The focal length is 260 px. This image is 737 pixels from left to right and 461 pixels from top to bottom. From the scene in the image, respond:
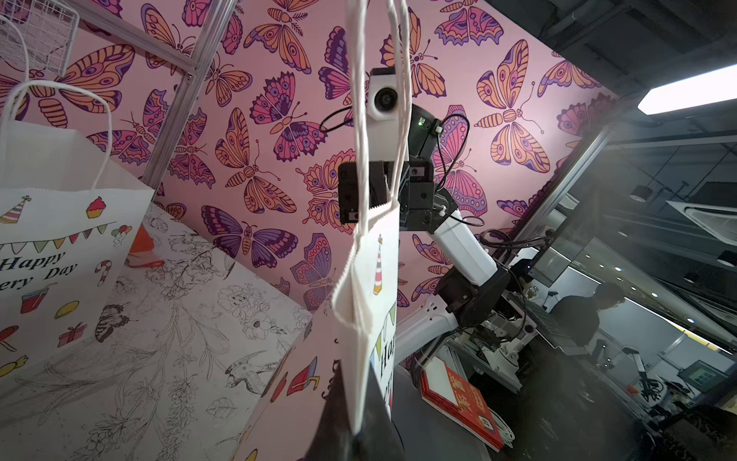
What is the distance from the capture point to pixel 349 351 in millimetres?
67

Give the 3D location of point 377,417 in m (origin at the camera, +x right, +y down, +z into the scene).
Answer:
(0.005, 0.045, 0.065)

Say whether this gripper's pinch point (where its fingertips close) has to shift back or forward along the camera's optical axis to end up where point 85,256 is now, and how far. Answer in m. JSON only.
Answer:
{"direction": "forward", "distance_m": 0.227}

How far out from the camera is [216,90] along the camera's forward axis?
29.08 inches

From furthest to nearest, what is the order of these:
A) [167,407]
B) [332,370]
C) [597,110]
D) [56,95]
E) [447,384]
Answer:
[447,384] > [597,110] > [56,95] > [167,407] > [332,370]

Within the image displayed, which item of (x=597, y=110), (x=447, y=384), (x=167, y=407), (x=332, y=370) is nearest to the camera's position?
(x=332, y=370)

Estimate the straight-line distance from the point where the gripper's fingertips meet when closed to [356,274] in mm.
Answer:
43

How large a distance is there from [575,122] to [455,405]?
2.595 ft

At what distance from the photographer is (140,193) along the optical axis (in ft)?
1.13

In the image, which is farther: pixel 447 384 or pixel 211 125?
pixel 447 384

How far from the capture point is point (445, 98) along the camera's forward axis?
678 mm

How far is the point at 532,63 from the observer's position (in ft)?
2.10

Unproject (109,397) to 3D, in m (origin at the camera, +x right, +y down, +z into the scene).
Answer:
(-0.353, 0.231, 0.369)

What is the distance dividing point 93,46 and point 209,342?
595mm

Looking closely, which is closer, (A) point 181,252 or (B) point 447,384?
(A) point 181,252

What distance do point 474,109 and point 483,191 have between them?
20.3 centimetres

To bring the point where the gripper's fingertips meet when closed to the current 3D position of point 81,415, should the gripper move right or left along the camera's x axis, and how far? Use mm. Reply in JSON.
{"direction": "left", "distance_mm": 362}

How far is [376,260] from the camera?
9.1cm

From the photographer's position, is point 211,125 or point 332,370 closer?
point 332,370

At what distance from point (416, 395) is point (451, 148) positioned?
2.197 feet

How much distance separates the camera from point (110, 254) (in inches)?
13.99

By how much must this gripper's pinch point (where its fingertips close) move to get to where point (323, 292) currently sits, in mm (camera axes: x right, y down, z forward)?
(-104, 146, 720)

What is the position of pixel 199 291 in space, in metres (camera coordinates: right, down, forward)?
(-0.375, 0.146, 0.616)

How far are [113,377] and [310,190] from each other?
1.756 ft

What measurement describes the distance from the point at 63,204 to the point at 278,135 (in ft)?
1.73

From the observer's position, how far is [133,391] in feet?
1.28

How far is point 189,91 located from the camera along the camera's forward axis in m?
0.73
